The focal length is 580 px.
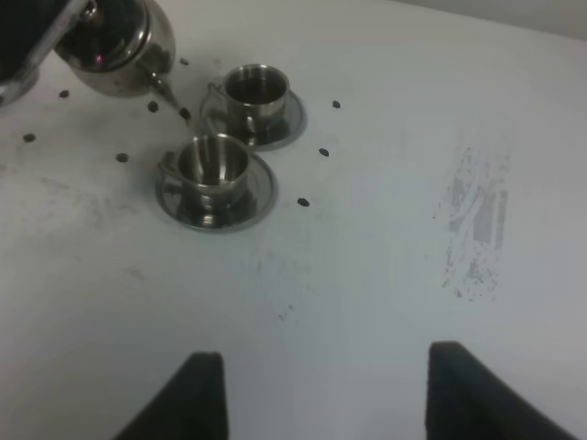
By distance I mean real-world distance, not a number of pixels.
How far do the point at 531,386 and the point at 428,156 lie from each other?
221 millimetres

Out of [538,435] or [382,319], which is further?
[382,319]

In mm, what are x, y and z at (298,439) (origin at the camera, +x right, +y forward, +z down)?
(3, 348, 131)

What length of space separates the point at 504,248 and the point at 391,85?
22.0cm

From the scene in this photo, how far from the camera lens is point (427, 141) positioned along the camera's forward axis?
1.768 ft

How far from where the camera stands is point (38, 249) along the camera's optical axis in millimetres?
430

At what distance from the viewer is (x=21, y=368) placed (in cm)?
36.8

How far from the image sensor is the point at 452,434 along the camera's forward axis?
4.00 inches

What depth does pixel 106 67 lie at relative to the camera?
370 mm

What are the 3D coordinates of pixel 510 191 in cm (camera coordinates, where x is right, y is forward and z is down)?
(18.5, 49.9, -2.4)

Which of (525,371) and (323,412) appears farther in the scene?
(525,371)

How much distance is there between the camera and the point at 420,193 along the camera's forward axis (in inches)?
19.36

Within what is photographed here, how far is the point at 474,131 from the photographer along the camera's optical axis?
0.551 metres

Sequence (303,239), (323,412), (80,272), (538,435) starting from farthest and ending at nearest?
(303,239) → (80,272) → (323,412) → (538,435)

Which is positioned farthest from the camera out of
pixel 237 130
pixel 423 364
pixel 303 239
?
pixel 237 130

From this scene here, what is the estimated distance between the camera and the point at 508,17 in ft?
2.273

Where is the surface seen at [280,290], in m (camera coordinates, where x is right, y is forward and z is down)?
(-0.009, 0.418, 0.050)

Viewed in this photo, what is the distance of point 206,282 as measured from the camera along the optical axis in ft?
1.374

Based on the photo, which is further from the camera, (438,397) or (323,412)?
(323,412)

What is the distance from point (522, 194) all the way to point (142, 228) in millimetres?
314

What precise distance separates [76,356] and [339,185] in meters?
0.243

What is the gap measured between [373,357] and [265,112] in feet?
0.763

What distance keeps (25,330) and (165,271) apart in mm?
97
